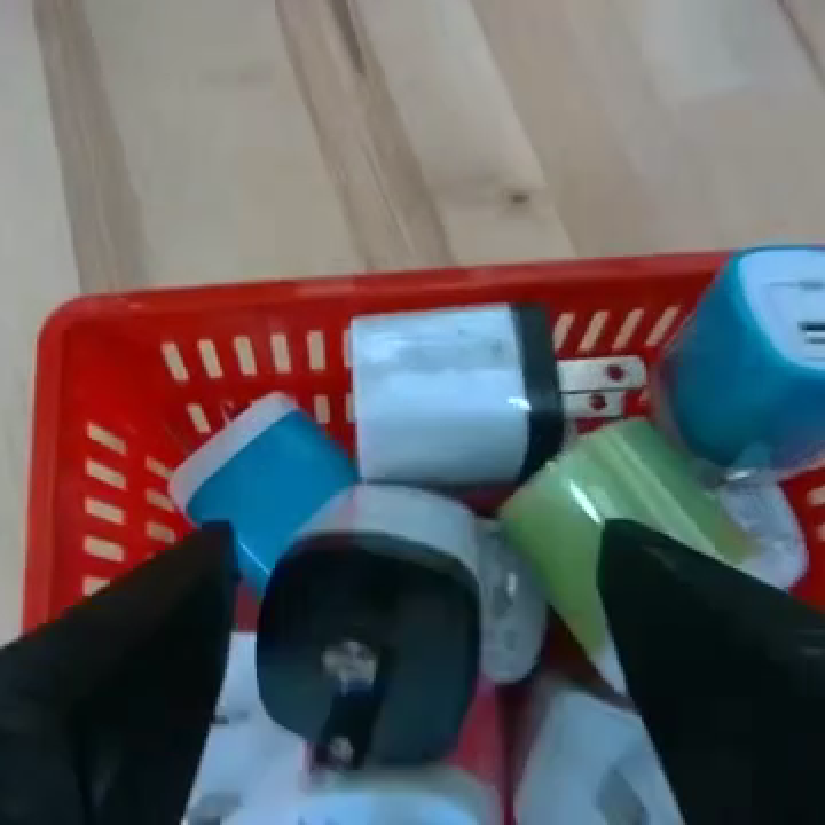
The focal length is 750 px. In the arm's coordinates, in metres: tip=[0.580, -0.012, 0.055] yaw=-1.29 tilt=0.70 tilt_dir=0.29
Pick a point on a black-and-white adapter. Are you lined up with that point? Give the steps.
Black-and-white adapter: at (367, 642)
Where the gripper would land if lowered vertically: (423, 548)
Gap right in the picture ~ -0.009 m
Gap up in the picture ~ -0.014 m
Picture right, in the arm's axes = (cos(yaw), sin(yaw)) = (cos(-1.29), sin(-1.29)) = (0.277, -0.961)
Picture up, in the arm's axes = (-sin(yaw), cos(yaw)) = (0.961, 0.277)
Move = gap right * picture right + gap up * picture up = -0.009 * (0.277, -0.961) + (-0.014) * (0.961, 0.277) = (-0.016, 0.005) m
New position = tip + move = (0.580, -0.012) + (-0.016, 0.005) = (0.564, -0.007) m
Length of the move = sqrt((-0.016)**2 + 0.005**2) = 0.017 m
Lined up (within 0.02 m)? 0.017 < 0.02, so yes
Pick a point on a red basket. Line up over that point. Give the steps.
Red basket: at (108, 367)
Where the gripper would land if lowered vertically: (423, 548)
Gap right in the picture ~ -0.056 m
Gap up in the picture ~ 0.035 m
Picture right, in the arm's axes = (cos(yaw), sin(yaw)) = (cos(-1.29), sin(-1.29)) = (0.277, -0.961)
Picture up, in the arm's axes = (-sin(yaw), cos(yaw)) = (0.961, 0.277)
Move = gap right * picture right + gap up * picture up = -0.056 * (0.277, -0.961) + 0.035 * (0.961, 0.277) = (0.018, 0.064) m
New position = tip + move = (0.580, -0.012) + (0.018, 0.064) = (0.598, 0.052) m
Length of the move = sqrt(0.018**2 + 0.064**2) = 0.066 m
Lined up before the move (within 0.02 m)? 0.066 >= 0.02, so no
